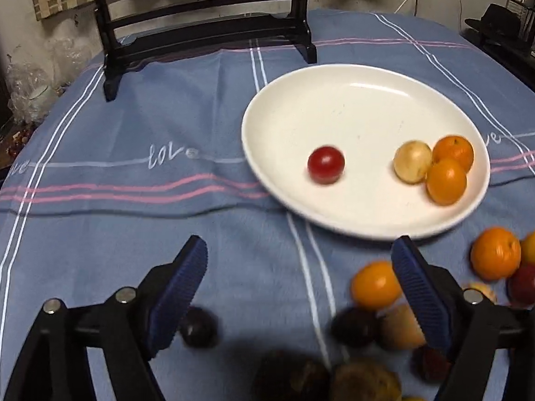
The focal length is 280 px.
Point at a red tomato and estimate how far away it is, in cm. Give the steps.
Location: (325, 164)
Edge pixels: (326, 145), (326, 185)
Apparent span = 185 - 145 = 40 px
True span ~ 3.4 cm
Depth = focal length * true span / apparent span = 280 * 3.4 / 40 = 23.8 cm
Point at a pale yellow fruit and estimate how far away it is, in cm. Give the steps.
Location: (411, 162)
Edge pixels: (403, 182), (421, 140)
Apparent span = sqrt((421 - 403)**2 + (182 - 140)**2) = 46 px
True span ~ 4.1 cm
Depth = focal length * true span / apparent span = 280 * 4.1 / 46 = 25.0 cm
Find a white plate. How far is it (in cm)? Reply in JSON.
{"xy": [357, 92], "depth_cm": 34.9}
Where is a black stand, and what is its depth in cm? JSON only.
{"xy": [206, 33], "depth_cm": 42.7}
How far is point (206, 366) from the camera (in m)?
0.14
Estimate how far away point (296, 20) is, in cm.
45.4
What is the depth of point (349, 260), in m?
0.20
